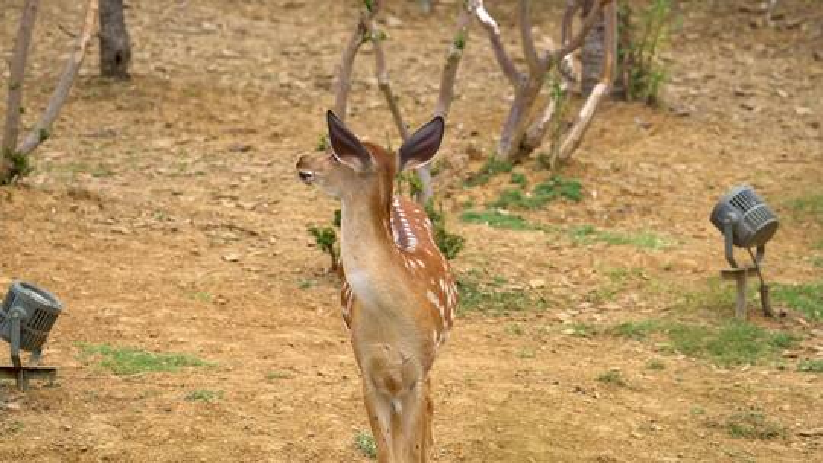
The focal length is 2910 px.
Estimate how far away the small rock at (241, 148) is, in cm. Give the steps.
Edge pixels: (229, 147), (253, 149)
True size ~ 21.8 cm
Apparent size = sqrt((253 - 229)**2 + (149 - 147)**2) = 24 px
Distance from the camera = focal length * true size / apparent size = 2910 * 21.8 / 24 = 2643.2 cm
